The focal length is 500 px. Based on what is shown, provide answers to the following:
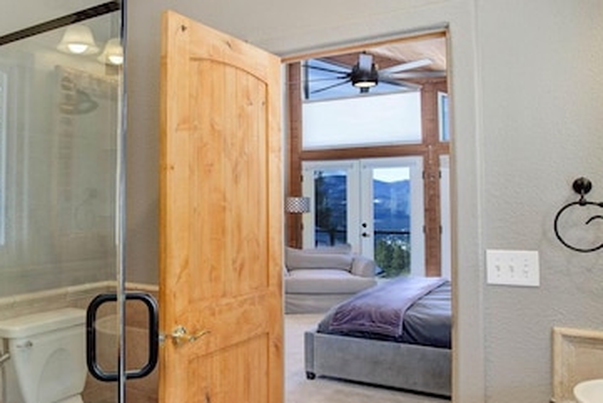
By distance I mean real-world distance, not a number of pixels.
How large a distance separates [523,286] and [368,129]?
21.7ft

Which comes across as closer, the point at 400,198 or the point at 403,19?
the point at 403,19

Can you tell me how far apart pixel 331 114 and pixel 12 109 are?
6.75 metres

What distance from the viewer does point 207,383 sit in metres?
1.81

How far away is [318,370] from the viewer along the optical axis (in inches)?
163

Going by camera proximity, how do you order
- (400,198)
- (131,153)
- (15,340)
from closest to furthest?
1. (15,340)
2. (131,153)
3. (400,198)

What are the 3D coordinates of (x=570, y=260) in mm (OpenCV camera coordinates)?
(902, 209, 1854)

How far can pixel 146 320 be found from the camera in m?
2.36

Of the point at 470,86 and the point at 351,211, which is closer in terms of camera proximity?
the point at 470,86

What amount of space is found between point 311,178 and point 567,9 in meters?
6.75

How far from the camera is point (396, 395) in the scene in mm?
3866

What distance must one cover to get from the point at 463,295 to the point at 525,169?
0.49m

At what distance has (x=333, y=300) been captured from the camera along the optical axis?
694 centimetres

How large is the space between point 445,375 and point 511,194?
7.37ft

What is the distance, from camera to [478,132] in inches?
78.2

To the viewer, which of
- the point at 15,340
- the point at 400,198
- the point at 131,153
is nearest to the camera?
the point at 15,340

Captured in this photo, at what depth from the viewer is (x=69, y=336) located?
6.89ft

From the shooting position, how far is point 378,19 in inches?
84.5

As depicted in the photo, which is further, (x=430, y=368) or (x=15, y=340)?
(x=430, y=368)

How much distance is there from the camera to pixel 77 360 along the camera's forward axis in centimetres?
212

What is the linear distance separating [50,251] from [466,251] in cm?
176

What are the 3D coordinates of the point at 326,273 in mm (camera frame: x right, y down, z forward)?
(332, 1047, 7282)

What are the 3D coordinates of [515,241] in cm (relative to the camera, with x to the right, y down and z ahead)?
(75, 15, 192)
